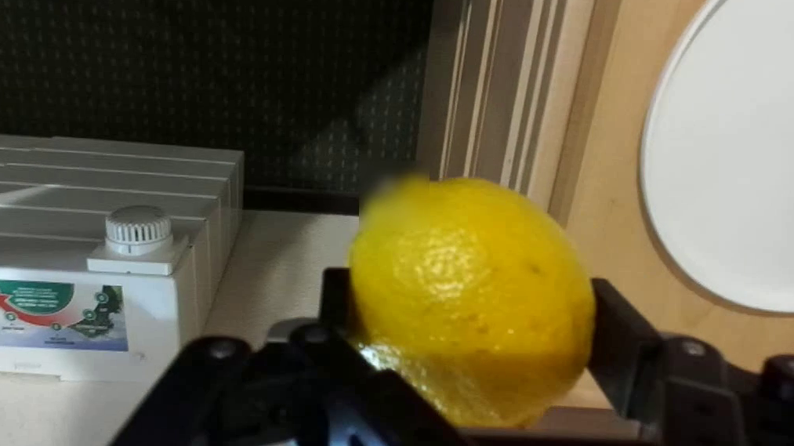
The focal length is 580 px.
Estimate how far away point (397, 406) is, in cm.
9.2
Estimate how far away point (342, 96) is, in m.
1.108
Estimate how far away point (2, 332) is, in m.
0.562
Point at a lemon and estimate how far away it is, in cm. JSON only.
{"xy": [473, 295], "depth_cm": 13.4}
